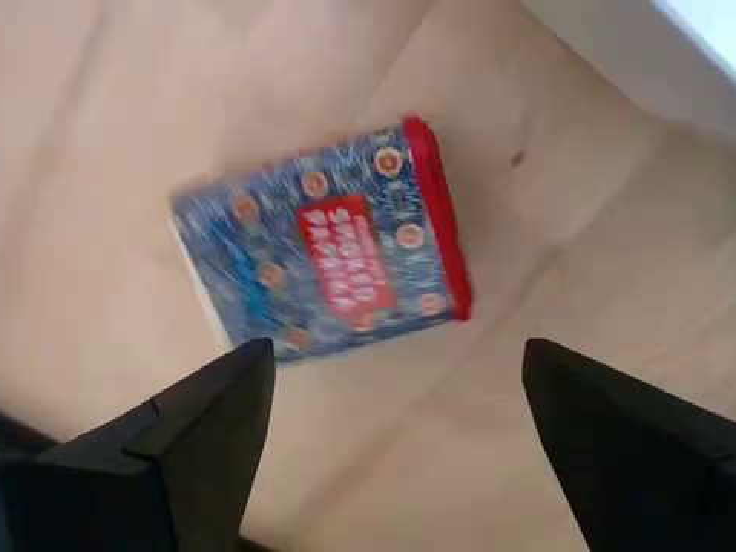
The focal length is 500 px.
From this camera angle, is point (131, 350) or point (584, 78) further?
point (131, 350)

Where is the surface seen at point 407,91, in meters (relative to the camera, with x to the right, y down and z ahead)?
(0.014, -0.066, 0.178)

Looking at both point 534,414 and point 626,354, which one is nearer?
point 534,414

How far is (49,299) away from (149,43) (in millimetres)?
116

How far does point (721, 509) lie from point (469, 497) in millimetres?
206

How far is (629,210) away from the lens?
19.3cm

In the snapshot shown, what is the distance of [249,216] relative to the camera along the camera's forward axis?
0.477ft

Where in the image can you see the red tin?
(324, 239)

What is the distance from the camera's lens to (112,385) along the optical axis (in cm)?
22.3

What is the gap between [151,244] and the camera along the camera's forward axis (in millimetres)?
199

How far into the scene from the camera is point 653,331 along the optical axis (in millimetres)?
211

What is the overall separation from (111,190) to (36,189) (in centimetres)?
3.0

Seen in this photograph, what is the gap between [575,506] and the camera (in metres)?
0.088

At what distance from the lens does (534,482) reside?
0.241m

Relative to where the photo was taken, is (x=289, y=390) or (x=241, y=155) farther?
(x=289, y=390)

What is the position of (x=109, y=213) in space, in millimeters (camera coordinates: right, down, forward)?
(-103, -25, 195)

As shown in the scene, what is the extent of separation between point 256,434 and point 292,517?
7.33 inches

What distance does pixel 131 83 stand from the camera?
17.7cm
